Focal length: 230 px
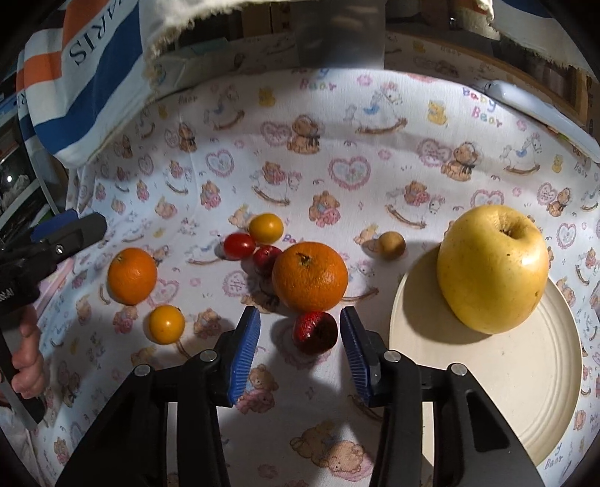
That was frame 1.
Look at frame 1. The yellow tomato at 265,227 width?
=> A gripper closing on the yellow tomato at 265,227 needs an opening of about 29 mm.
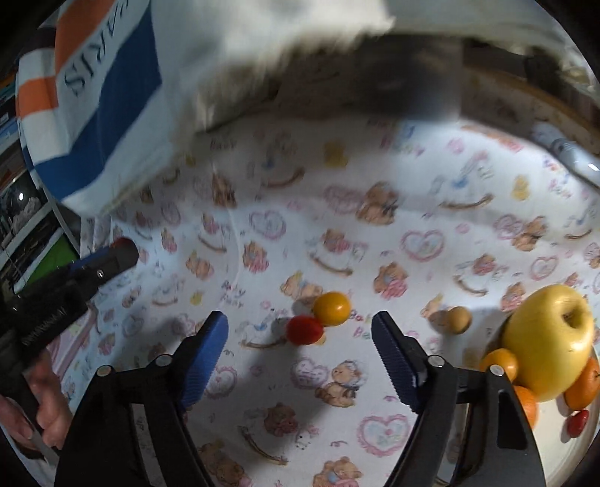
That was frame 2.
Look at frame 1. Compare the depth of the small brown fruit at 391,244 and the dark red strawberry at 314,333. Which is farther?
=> Measured from the camera, the farther of the small brown fruit at 391,244 and the dark red strawberry at 314,333 is the small brown fruit.
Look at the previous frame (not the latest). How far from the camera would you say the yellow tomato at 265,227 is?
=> Seen from the camera, the yellow tomato at 265,227 lies at a depth of 192 mm.
